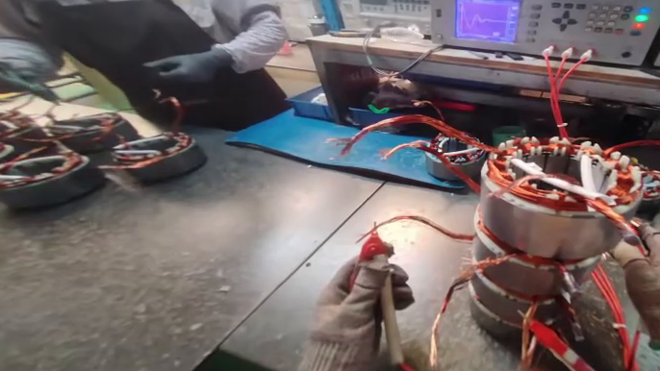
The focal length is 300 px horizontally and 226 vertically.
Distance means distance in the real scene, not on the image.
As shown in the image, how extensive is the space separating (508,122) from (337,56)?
471 mm

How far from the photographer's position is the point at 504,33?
0.41 meters

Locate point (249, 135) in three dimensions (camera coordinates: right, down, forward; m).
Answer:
(-0.187, -0.170, 0.899)

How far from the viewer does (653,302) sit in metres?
0.20

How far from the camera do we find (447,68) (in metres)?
0.51

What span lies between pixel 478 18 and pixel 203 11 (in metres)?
0.66

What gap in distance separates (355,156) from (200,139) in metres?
0.44

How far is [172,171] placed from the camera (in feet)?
2.58

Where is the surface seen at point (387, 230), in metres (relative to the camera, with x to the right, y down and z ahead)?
(0.092, 0.102, 0.543)

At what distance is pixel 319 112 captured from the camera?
2.856ft

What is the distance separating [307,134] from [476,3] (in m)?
0.56

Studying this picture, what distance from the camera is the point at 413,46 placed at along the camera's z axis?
55.3cm

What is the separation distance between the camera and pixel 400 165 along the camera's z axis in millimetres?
615

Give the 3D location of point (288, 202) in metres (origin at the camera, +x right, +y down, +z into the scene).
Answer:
(-0.065, 0.037, 0.655)

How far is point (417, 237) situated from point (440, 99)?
0.55 m

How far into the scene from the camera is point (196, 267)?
577mm

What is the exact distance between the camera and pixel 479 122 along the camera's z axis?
73.6cm

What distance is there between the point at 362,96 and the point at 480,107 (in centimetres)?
33.1
